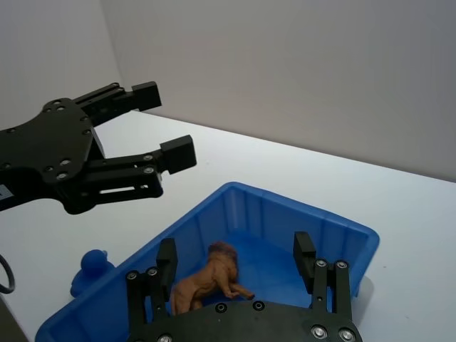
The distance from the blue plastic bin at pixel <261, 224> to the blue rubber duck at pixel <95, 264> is 7.7 inches.
